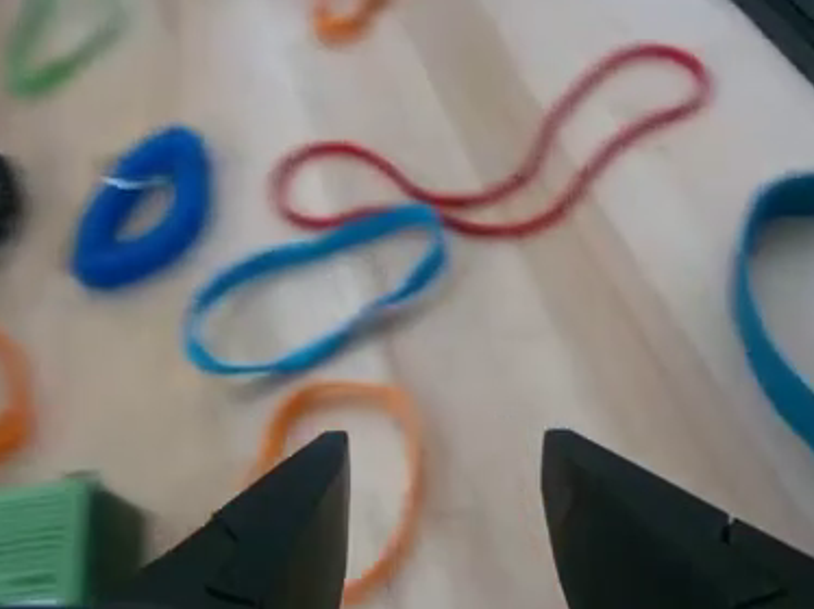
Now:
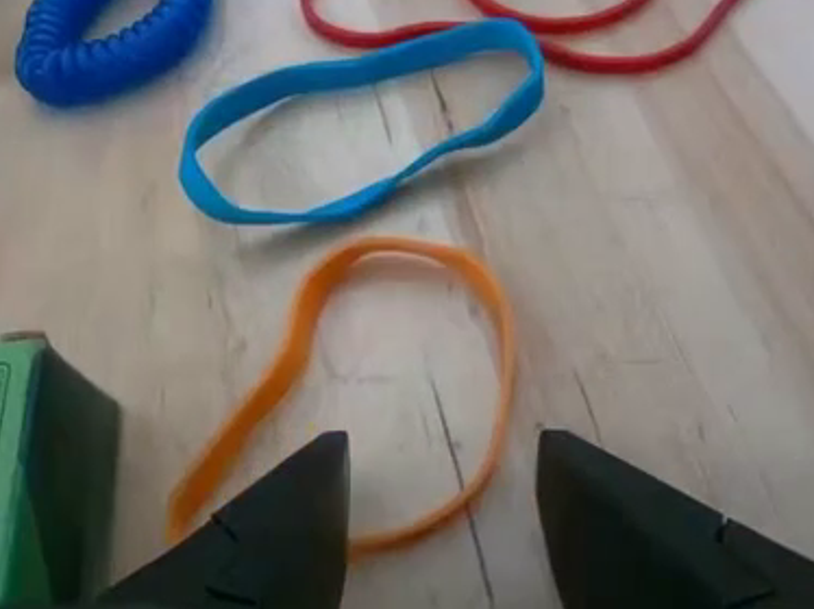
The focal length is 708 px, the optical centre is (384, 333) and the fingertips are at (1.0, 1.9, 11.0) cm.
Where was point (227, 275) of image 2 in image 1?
[220, 415]
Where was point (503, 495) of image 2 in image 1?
[419, 571]
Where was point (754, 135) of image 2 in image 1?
[604, 278]
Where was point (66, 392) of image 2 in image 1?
[110, 512]
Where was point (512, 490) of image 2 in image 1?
[426, 567]
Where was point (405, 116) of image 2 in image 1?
[351, 279]
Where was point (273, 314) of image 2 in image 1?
[251, 442]
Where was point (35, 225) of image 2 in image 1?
[88, 382]
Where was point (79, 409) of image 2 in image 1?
[120, 522]
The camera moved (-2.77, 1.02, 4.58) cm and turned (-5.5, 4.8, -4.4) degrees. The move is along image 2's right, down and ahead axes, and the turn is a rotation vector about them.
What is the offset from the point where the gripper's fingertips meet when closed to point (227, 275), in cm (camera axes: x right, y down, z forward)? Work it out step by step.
Same point in image 1: (220, 415)
Lens distortion: small
With the camera's turn undone = (220, 415) rotated by (5.5, -4.8, 4.4) degrees = (154, 332)
Disparity in x = 154 - 227 = -73 px
Pixels from centre = 154 - 384 = -230 px
Depth = (focal length · move right - pixels from centre · move ahead) / disparity = (708 · (-2.77) - (-230) · 4.58) / (-73) = (-1961.16 - (-1053.4)) / (-73) = -907.76 / (-73) = 12.4 cm
Right of the camera = (x - centre x) · depth / focal length = (227 - 384) · 12.4 / 708 = -2.7 cm
Down from the camera = (y - centre y) · depth / focal length = (275 - 333) · 12.4 / 708 = -1.0 cm
From the fingertips = (right, down, depth) - fingertips = (-2.7, -1.0, 12.4) - (1.0, 1.9, 11.0) = (-3.7, -2.9, 1.4) cm
Between the fingers? no
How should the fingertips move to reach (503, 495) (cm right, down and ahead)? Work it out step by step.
Same point in image 1: (419, 571)
Lens distortion: small
With the camera's turn undone = (419, 571) rotated by (5.5, -4.8, 4.4) degrees = (344, 497)
Disparity in x = 344 - 503 = -159 px
Pixels from centre = 344 - 384 = -40 px
Depth = (focal length · move right - pixels from centre · move ahead) / disparity = (708 · (-2.77) - (-40) · 4.58) / (-159) = (-1961.16 - (-183.2)) / (-159) = -1777.96 / (-159) = 11.2 cm
Right of the camera = (x - centre x) · depth / focal length = (503 - 384) · 11.2 / 708 = 1.9 cm
Down from the camera = (y - centre y) · depth / focal length = (495 - 333) · 11.2 / 708 = 2.6 cm
From the fingertips = (right, down, depth) - fingertips = (1.9, 2.6, 11.2) - (1.0, 1.9, 11.0) = (0.9, 0.7, 0.2) cm
Between the fingers? yes
